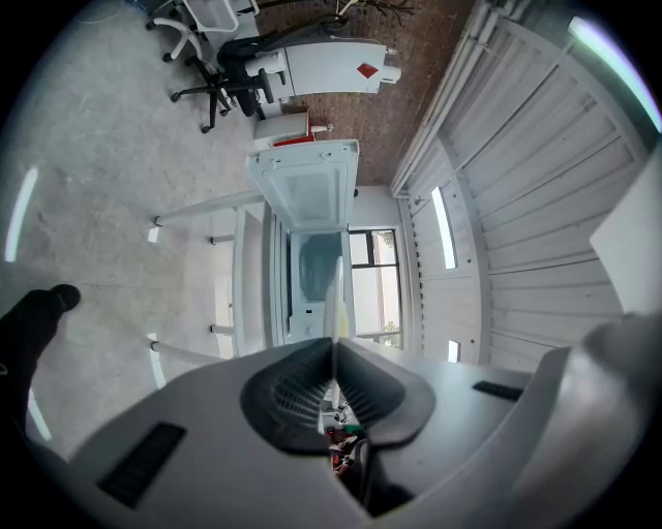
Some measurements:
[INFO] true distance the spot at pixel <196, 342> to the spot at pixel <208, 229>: 78.8 cm
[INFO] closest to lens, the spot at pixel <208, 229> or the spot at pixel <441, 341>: the spot at pixel <208, 229>
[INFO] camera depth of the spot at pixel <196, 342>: 74.7 cm
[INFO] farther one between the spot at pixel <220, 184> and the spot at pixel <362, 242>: the spot at pixel <362, 242>
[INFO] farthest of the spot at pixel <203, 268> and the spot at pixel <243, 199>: the spot at pixel <203, 268>
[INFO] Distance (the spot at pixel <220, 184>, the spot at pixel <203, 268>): 70.9 cm
